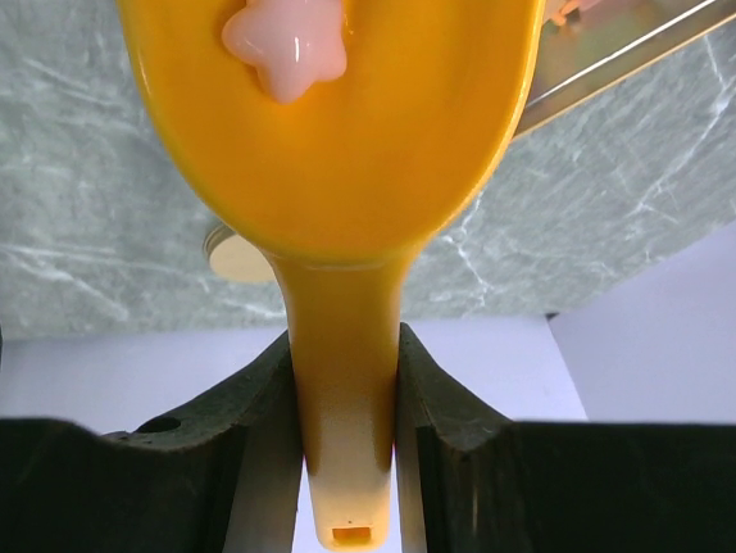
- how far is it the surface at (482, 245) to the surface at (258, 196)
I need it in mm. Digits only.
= 403
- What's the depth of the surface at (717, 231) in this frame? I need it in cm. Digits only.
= 61.2
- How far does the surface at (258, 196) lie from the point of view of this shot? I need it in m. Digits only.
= 0.081
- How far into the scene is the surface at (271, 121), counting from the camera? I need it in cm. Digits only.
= 8.0
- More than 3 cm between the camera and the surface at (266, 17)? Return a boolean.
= True
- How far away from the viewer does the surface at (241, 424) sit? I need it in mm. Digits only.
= 75
